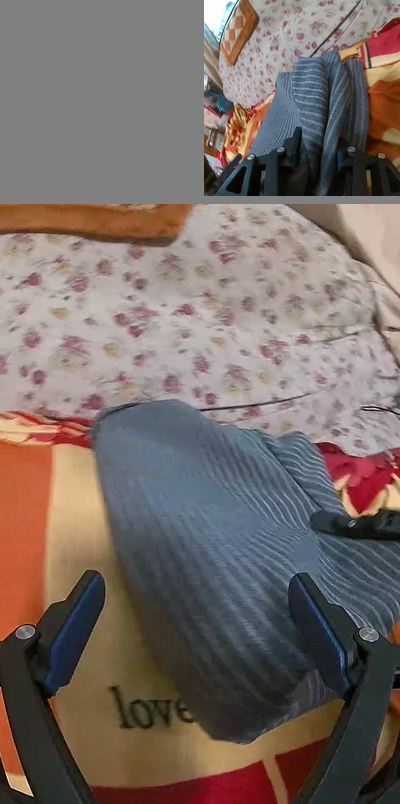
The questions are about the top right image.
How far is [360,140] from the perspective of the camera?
3.74 inches

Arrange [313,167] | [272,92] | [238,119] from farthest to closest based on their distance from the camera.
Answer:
[238,119] → [272,92] → [313,167]

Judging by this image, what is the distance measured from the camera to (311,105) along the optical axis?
105 millimetres

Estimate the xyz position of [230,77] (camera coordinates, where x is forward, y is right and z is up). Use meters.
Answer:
(0.641, -0.568, 0.169)

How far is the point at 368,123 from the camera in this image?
4.04 inches

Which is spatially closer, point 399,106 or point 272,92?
point 399,106

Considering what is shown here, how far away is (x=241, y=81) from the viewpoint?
60.5 cm

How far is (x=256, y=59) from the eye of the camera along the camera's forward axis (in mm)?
441

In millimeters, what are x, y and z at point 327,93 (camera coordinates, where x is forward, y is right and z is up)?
(111, 28, 5)

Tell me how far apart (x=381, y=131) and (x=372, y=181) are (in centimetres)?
7.2

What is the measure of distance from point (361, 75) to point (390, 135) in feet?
0.354

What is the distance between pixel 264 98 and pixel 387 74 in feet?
1.826

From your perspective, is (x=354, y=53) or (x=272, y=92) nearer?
(x=354, y=53)

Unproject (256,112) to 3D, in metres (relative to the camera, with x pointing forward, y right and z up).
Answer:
(0.553, -0.271, -0.082)

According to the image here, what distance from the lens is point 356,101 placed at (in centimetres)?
12.2

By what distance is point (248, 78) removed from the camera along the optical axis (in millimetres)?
539

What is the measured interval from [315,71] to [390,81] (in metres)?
0.125

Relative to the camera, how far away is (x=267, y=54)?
398mm

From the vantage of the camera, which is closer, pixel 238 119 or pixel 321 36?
pixel 321 36

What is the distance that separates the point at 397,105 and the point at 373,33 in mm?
197

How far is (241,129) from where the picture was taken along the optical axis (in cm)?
63.0

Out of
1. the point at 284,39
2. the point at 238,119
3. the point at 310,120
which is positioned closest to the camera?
the point at 310,120

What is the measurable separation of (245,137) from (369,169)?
0.599 metres
